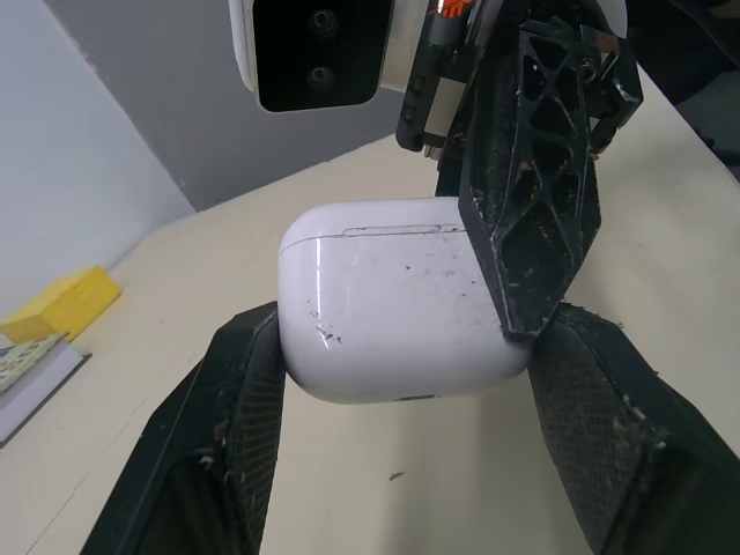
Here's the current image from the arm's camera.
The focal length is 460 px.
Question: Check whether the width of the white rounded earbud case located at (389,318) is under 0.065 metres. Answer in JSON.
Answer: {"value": true}

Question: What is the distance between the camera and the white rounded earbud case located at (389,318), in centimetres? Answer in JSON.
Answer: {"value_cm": 8.3}

